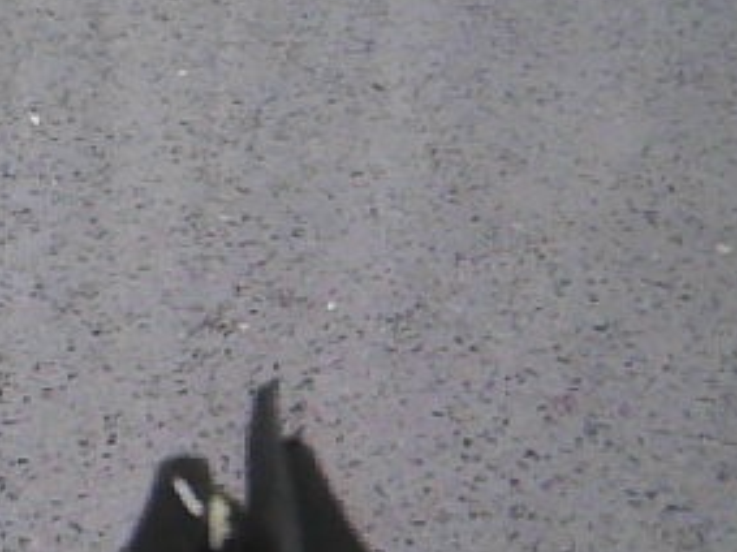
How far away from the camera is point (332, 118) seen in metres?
0.419

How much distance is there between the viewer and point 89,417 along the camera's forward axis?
0.307 m

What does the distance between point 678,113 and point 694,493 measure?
16.9cm

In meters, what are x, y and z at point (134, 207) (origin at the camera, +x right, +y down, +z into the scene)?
(-0.068, -0.020, 0.370)

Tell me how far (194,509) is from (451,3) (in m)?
0.408

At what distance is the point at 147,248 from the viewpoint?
35.7 centimetres

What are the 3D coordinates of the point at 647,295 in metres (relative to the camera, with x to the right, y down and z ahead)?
(0.076, 0.005, 0.370)

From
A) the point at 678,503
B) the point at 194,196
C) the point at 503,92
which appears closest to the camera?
the point at 678,503

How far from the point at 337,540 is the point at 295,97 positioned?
1.114 ft

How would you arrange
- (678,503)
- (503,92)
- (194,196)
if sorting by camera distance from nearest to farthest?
(678,503), (194,196), (503,92)

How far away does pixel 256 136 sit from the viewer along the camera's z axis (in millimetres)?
406

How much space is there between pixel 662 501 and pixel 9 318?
6.56 inches

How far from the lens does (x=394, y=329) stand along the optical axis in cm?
34.6

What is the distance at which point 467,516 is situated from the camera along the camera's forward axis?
30.1cm

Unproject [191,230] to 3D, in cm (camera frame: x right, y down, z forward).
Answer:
(-5.1, -1.3, 36.6)

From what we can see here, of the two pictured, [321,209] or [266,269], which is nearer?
[266,269]

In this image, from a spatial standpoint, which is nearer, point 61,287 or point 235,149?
point 61,287

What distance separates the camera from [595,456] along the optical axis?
32.1cm

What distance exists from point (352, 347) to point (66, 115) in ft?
0.431

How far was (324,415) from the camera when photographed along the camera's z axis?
0.319 meters

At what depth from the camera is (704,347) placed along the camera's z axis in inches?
14.04

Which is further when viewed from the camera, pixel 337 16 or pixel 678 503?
pixel 337 16

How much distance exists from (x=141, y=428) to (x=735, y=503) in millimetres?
140
